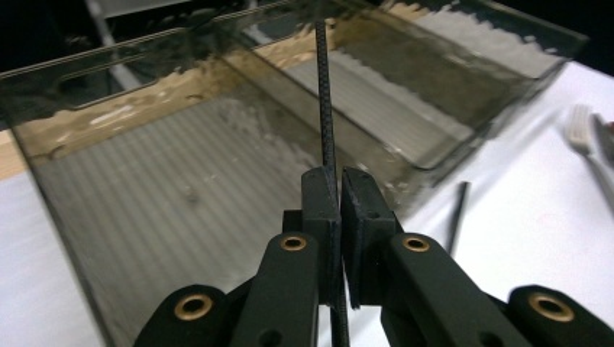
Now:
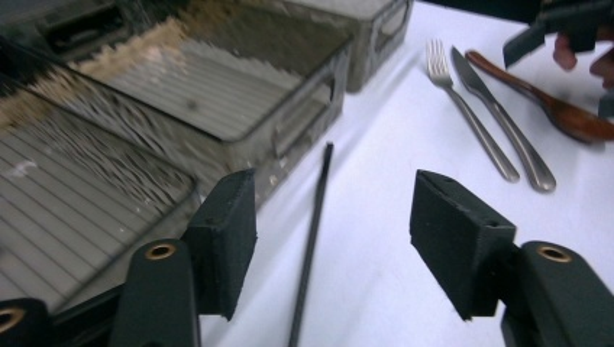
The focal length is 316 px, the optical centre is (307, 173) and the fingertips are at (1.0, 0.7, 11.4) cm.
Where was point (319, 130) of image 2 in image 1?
[458, 169]
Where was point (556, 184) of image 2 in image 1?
out of view
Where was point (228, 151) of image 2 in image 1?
[414, 176]
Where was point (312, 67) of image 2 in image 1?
[470, 113]
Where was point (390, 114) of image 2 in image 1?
[523, 167]
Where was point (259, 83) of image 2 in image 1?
[400, 107]
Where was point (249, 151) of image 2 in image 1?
[426, 179]
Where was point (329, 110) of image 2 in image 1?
[473, 153]
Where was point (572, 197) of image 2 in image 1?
out of view
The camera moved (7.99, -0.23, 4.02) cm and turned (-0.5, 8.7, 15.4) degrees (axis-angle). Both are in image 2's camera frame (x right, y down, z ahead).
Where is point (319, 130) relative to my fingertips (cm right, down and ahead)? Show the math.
Same point in image 1: (458, 169)
Lens distortion: small
With the camera's turn undone = (458, 169) rotated by (0.5, -8.7, -15.4) degrees = (397, 135)
Shift in x = 397 - 319 = 78 px
Pixels from centre = 397 - 307 = 90 px
Depth = (focal length * move right - pixels from centre * move ahead) / shift = (316 * 7.99 - 90 * 4.02) / 78 = (2524.84 - 361.8) / 78 = 2163.04 / 78 = 27.7 cm
Right of the camera = (x - centre x) * depth / focal length = (319 - 307) * 27.7 / 316 = 1.1 cm
Down from the camera = (y - centre y) * depth / focal length = (130 - 173) * 27.7 / 316 = -3.8 cm
From the fingertips = (right, down, depth) - fingertips = (1.1, -3.8, 27.7) - (1.0, 0.7, 11.4) = (0.1, -4.5, 16.3) cm
If I closed now, would that point be between the fingertips? no
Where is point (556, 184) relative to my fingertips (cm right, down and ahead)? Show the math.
Same point in image 1: out of view, so can't triangulate
Estimated depth ~ 25.5 cm
Right of the camera ~ 20.4 cm
Down from the camera ~ 0.9 cm
From the fingertips = (right, down, depth) - fingertips = (20.4, 0.9, 25.5) - (1.0, 0.7, 11.4) = (19.4, 0.2, 14.1) cm
If I closed now, would that point be between the fingertips? no
